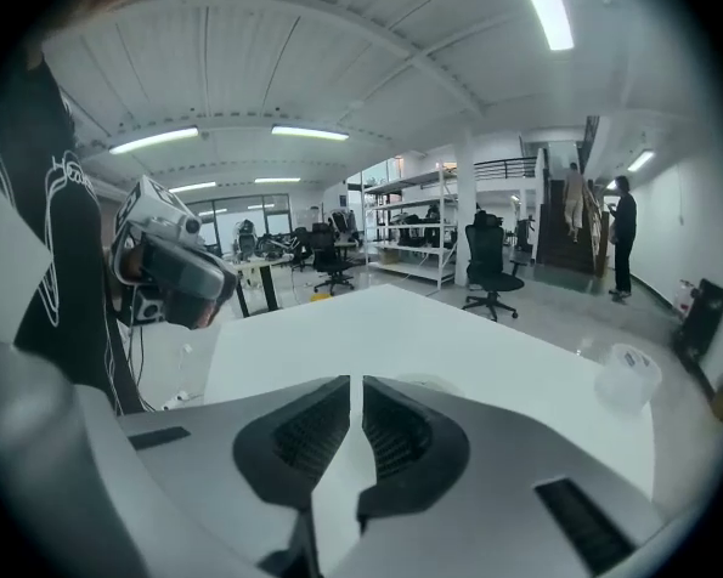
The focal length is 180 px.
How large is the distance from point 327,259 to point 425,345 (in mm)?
2730

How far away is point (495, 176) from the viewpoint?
17.508ft

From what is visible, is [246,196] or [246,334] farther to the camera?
[246,196]

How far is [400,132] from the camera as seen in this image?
9.209 feet

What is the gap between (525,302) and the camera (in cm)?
197.4

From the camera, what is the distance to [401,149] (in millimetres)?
3133

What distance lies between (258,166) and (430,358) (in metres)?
5.11

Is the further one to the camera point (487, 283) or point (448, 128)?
point (448, 128)

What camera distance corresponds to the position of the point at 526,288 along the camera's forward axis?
2.38 metres

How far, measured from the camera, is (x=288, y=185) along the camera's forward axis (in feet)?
16.06

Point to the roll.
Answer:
(431,383)

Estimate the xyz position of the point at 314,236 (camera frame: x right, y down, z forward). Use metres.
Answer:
(-0.771, -0.862, 2.863)

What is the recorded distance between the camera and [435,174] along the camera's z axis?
8.025 ft

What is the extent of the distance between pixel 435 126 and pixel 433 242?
6.914 ft

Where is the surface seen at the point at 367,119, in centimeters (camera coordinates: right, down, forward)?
(11.7, -275.6, 234.2)

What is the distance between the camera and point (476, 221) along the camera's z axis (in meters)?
1.88

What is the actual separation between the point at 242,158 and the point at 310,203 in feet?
8.38

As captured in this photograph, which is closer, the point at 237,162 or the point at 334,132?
the point at 334,132
